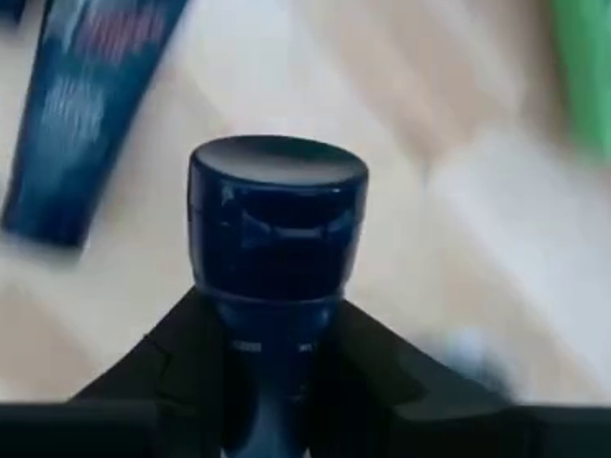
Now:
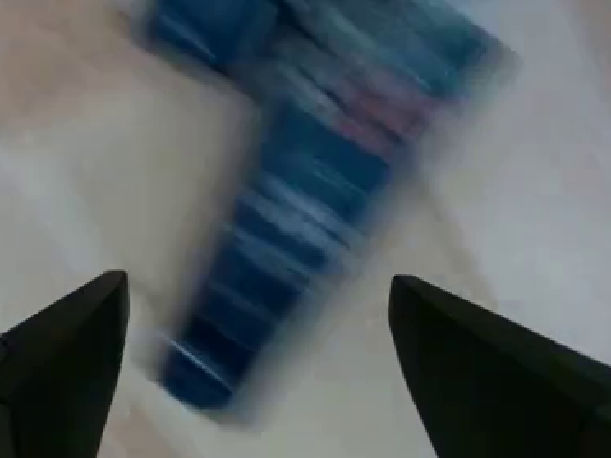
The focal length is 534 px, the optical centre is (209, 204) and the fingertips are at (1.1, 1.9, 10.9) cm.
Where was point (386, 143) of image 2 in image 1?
[136, 47]
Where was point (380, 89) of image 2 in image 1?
[121, 11]
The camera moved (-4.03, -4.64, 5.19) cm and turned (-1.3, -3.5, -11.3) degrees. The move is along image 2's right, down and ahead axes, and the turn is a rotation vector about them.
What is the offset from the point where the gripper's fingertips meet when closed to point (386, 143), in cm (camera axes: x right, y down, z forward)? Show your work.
Match in image 1: (136, 47)
Lens distortion: small
Corrected for the turn = (136, 47) rotated by (1.3, 3.5, 11.3) degrees = (202, 26)
Shift in x = 202 − 386 = -184 px
Pixels from centre = 202 − 209 = -7 px
Depth = (focal length × move right − pixels from centre × move ahead) / shift = (534 × (-4.03) − (-7) × 5.19) / (-184) = (-2152.02 − (-36.33)) / (-184) = -2115.69 / (-184) = 11.5 cm
Right of the camera = (x − centre x) × depth / focal length = (386 − 209) × 11.5 / 534 = 3.8 cm
Down from the camera = (y − centre y) × depth / focal length = (143 − 204) × 11.5 / 534 = -1.3 cm
From the fingertips = (right, down, depth) − fingertips = (3.8, -1.3, 11.5) − (1.1, 1.9, 10.9) = (2.7, -3.2, 0.6) cm
Between the fingers? no
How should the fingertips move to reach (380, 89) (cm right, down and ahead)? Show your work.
Match in image 1: (121, 11)
Lens distortion: small
Corrected for the turn = (121, 11) rotated by (1.3, 3.5, 11.3) degrees = (194, -12)
Shift in x = 194 − 380 = -186 px
Pixels from centre = 194 − 209 = -15 px
Depth = (focal length × move right − pixels from centre × move ahead) / shift = (534 × (-4.03) − (-15) × 5.19) / (-186) = (-2152.02 − (-77.85)) / (-186) = -2074.17 / (-186) = 11.2 cm
Right of the camera = (x − centre x) × depth / focal length = (380 − 209) × 11.2 / 534 = 3.6 cm
Down from the camera = (y − centre y) × depth / focal length = (89 − 204) × 11.2 / 534 = -2.4 cm
From the fingertips = (right, down, depth) − fingertips = (3.6, -2.4, 11.2) − (1.1, 1.9, 10.9) = (2.5, -4.3, 0.3) cm
Between the fingers? no
